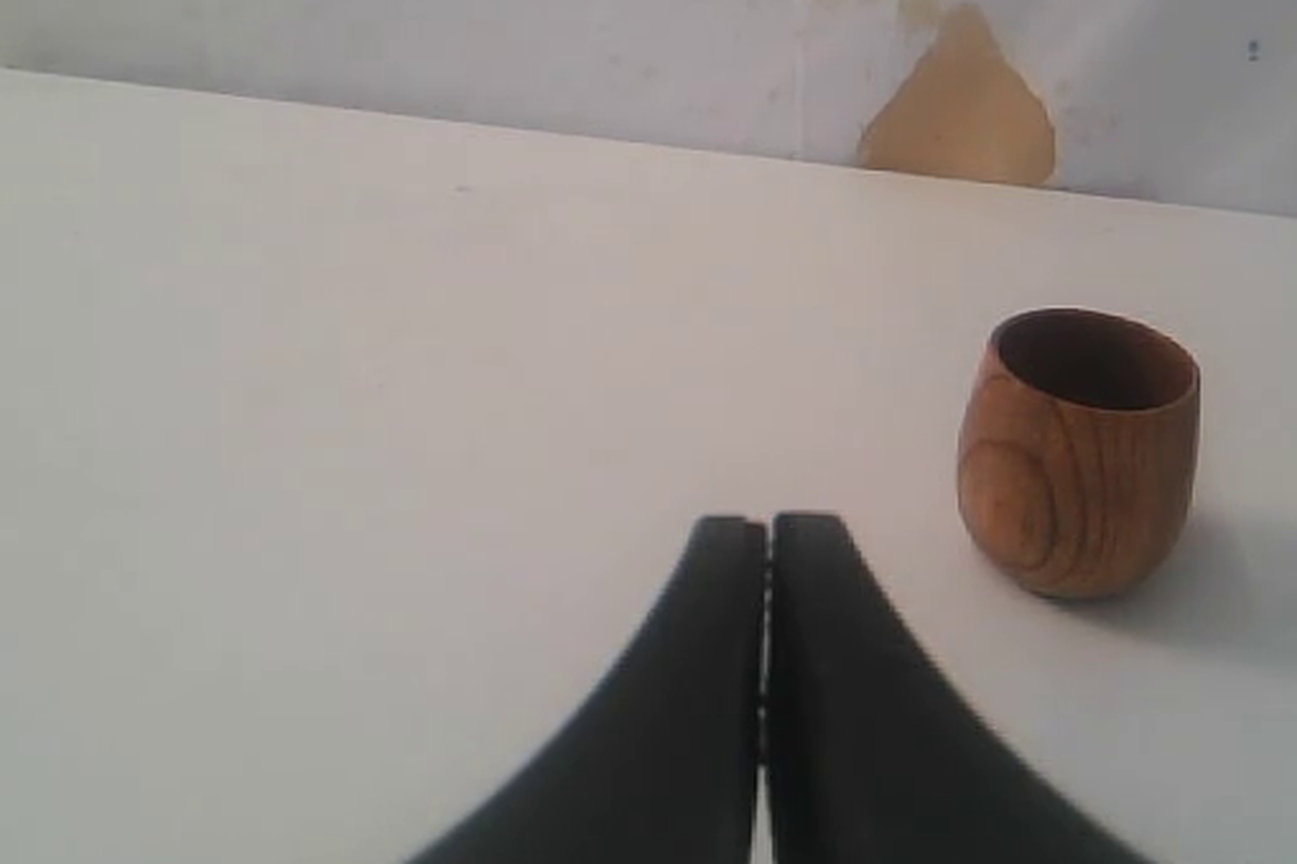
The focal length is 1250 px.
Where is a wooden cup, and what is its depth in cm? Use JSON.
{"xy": [1084, 449], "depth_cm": 30.6}
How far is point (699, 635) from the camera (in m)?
0.09
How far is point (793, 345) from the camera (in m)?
0.46
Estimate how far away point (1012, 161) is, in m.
0.61
